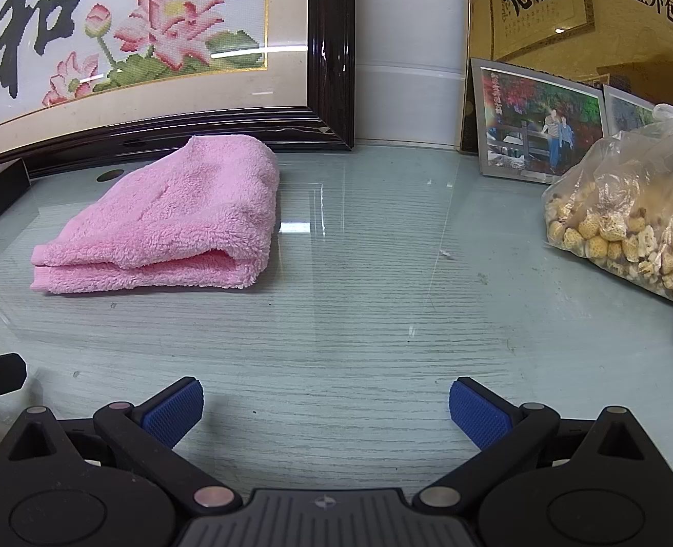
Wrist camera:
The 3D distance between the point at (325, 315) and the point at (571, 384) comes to 13 cm.
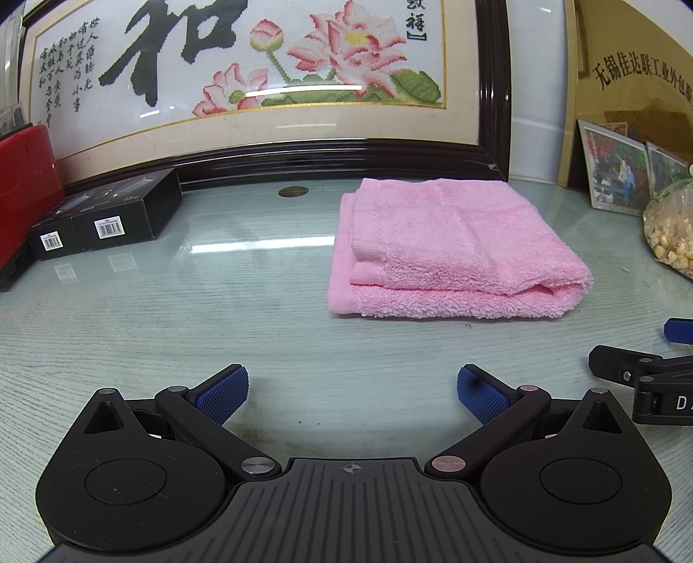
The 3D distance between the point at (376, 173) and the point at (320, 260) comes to 19 cm.
